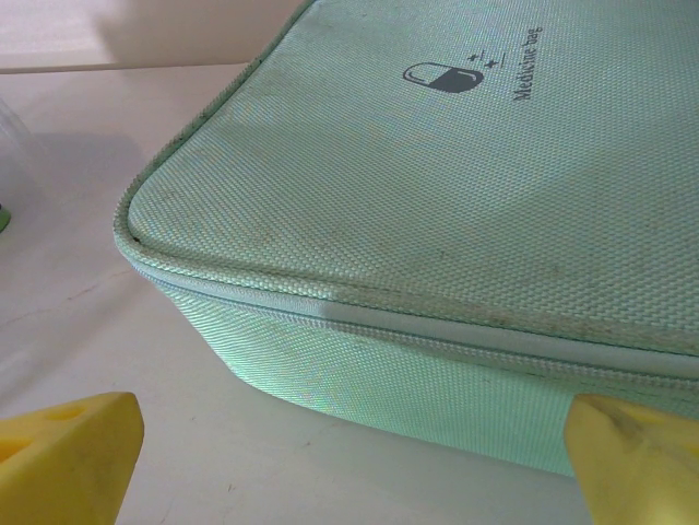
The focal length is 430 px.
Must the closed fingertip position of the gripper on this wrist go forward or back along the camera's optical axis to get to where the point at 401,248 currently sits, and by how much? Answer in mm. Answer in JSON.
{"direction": "forward", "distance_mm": 23}

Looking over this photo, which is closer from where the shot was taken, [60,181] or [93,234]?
[93,234]

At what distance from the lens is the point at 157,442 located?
7.29 inches

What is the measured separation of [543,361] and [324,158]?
0.097m

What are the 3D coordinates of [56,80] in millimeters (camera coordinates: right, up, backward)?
(-387, 242, -564)

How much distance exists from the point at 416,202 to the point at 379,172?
0.069 feet

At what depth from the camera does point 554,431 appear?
0.122 metres

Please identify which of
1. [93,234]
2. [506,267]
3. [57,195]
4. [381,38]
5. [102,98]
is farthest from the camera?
[102,98]

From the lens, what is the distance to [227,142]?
0.565ft

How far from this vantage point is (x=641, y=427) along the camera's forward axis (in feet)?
0.244

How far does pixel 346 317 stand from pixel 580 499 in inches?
4.12

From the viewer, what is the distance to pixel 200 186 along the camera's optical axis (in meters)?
0.153

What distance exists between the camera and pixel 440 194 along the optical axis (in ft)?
0.421

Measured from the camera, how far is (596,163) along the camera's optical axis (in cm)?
12.3

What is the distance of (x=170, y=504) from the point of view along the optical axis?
16.7 cm

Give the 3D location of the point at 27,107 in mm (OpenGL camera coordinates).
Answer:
(-386, 187, -514)

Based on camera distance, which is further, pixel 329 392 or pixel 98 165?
pixel 98 165

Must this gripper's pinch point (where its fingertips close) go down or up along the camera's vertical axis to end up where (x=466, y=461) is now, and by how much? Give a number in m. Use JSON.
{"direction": "down", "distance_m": 0.039}

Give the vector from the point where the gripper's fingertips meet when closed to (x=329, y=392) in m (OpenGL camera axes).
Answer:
(-0.008, -0.014, -0.064)

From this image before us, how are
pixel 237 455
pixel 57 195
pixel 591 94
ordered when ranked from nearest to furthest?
pixel 591 94, pixel 237 455, pixel 57 195

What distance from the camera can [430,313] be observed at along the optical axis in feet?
0.337

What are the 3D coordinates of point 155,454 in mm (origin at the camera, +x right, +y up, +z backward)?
(-82, -82, -182)

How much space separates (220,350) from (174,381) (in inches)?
2.06

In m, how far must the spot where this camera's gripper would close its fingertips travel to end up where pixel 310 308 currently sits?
0.031

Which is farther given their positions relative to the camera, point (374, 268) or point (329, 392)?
point (329, 392)

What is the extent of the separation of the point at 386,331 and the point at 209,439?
11.5cm
